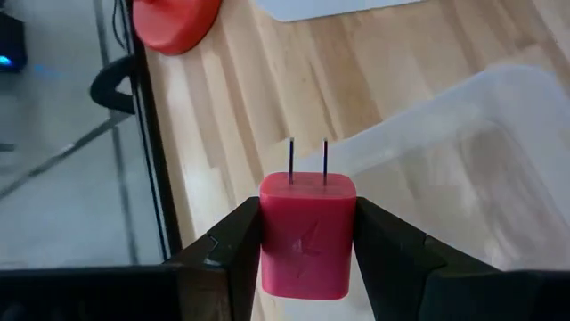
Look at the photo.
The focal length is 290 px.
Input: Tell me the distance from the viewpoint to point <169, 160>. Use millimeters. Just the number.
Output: 387
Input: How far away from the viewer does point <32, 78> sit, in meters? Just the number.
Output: 2.594
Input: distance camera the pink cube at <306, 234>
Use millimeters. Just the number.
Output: 93
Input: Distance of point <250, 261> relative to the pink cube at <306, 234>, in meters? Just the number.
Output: 0.020
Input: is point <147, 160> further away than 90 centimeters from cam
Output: No.
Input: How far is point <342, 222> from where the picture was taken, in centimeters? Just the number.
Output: 9.2
